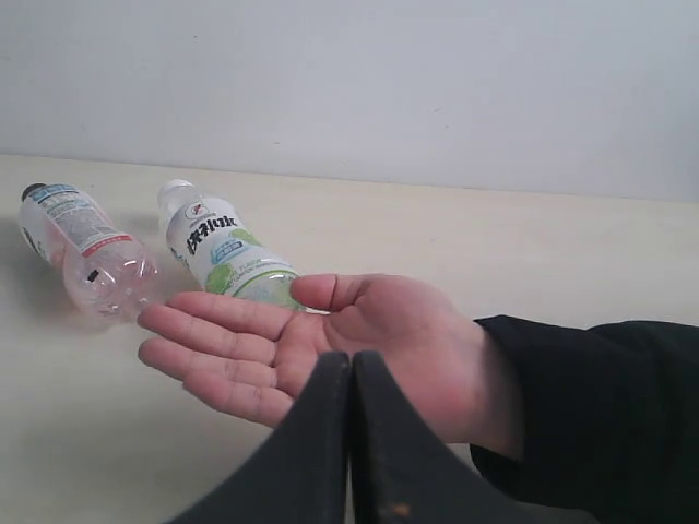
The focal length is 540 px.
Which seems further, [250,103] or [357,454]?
[250,103]

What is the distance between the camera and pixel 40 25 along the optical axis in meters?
0.60

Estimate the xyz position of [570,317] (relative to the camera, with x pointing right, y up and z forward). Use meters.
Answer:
(0.191, -0.066, 0.465)

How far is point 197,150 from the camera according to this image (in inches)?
26.58

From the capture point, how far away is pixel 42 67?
62.8 cm

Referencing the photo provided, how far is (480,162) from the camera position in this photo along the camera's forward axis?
661 millimetres

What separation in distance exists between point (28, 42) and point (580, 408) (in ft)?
2.19

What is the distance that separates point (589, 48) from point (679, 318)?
0.29 meters

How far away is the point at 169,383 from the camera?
37.6 centimetres

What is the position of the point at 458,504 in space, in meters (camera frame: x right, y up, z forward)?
(0.013, -0.031, 0.064)

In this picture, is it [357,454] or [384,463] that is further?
[357,454]

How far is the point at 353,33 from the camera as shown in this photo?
0.58 metres

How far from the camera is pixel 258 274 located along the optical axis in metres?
0.38

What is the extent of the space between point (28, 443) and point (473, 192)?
1.701ft

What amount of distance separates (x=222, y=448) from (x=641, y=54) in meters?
0.56

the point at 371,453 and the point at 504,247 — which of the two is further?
the point at 504,247

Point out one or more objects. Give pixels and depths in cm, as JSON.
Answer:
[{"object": "dark sleeve", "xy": [590, 403], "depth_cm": 22.2}]

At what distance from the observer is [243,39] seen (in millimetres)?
595
